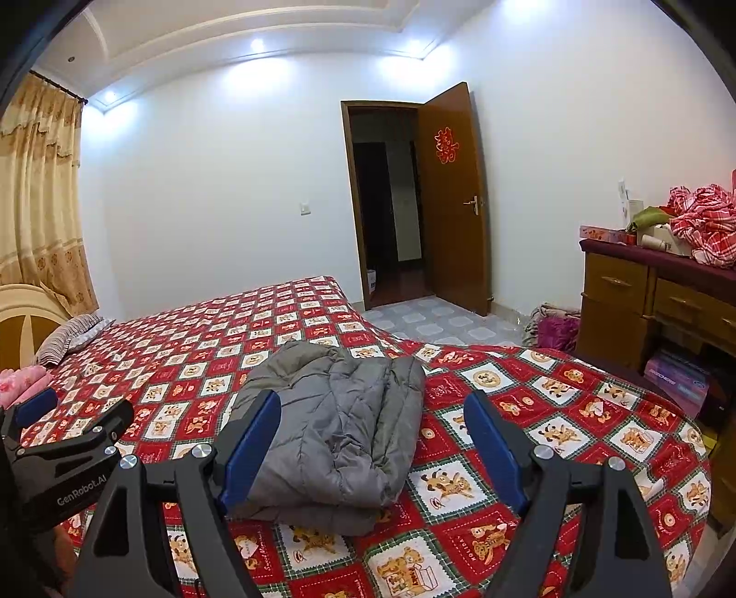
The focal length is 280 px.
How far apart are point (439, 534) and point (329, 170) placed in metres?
2.611

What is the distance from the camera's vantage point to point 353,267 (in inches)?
103.85

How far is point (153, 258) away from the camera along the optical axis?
2.012m

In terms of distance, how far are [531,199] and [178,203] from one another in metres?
2.841

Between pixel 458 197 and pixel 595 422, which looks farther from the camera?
pixel 458 197

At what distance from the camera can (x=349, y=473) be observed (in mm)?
253

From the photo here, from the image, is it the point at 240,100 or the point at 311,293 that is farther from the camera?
the point at 240,100

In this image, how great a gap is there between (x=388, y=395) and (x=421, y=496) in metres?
0.154

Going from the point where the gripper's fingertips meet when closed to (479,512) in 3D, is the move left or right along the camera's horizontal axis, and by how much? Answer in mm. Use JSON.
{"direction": "right", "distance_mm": 122}

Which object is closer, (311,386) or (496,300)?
(311,386)

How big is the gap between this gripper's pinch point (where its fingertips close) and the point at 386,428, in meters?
0.232

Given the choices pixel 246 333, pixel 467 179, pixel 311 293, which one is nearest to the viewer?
pixel 246 333

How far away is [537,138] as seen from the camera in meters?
1.349

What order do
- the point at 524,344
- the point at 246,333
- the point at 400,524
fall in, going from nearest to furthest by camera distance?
the point at 400,524
the point at 246,333
the point at 524,344

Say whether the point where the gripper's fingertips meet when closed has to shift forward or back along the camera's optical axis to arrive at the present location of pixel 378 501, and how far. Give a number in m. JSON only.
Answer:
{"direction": "forward", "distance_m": 0.105}

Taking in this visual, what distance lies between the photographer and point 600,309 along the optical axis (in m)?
0.813

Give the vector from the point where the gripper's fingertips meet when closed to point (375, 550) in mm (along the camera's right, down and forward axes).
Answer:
(4, 206, 91)

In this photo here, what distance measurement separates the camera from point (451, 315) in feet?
7.950

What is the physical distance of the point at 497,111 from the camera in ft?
5.100

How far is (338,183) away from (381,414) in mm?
2413

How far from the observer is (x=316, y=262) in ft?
8.249

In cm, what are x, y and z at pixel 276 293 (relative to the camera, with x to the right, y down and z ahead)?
(-48.5, -12.0, 140.0)

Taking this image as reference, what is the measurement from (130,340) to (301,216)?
177.3 cm

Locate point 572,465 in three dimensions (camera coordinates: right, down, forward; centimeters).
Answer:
(6.6, 4.9, 6.6)

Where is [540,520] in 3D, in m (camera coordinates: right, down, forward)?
(0.044, 0.053, 0.049)

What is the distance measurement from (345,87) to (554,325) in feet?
8.678

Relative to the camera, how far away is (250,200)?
217.2 centimetres
